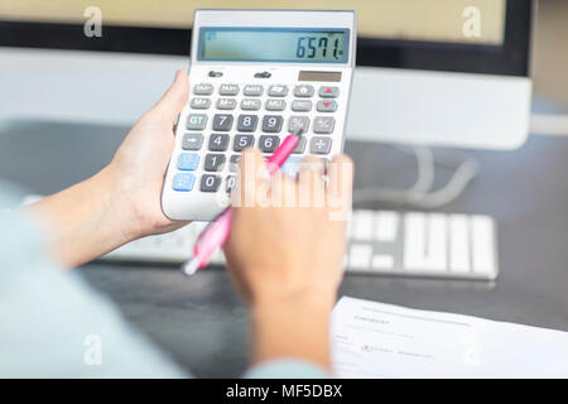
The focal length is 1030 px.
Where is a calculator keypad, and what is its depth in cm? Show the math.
Location: (250, 129)
Endpoints: (177, 158), (338, 96)
Size in the image = √((338 − 177)² + (158 − 96)²) = 173 px
Actual size ≈ 13.1 cm
Distance = focal length × actual size / size in the image = 1030 × 13.1 / 173 = 78.0 cm
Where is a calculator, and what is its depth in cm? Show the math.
Location: (258, 97)
Endpoints: (164, 211), (336, 11)
Size in the image = √((336 − 164)² + (211 − 11)²) = 264 px
Actual size ≈ 20.1 cm
Distance = focal length × actual size / size in the image = 1030 × 20.1 / 264 = 78.4 cm
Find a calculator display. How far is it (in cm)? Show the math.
Location: (274, 44)
Endpoints: (200, 43), (347, 46)
Size in the image = √((347 − 200)² + (46 − 43)²) = 147 px
Actual size ≈ 11.5 cm
Distance = focal length × actual size / size in the image = 1030 × 11.5 / 147 = 80.6 cm
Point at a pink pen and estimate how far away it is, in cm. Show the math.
Location: (225, 217)
Endpoints: (184, 273), (302, 129)
Size in the image = √((302 − 184)² + (273 − 129)²) = 186 px
Actual size ≈ 12.1 cm
Distance = focal length × actual size / size in the image = 1030 × 12.1 / 186 = 67.0 cm
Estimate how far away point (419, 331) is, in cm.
75.8
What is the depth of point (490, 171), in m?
1.054
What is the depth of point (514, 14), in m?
0.830
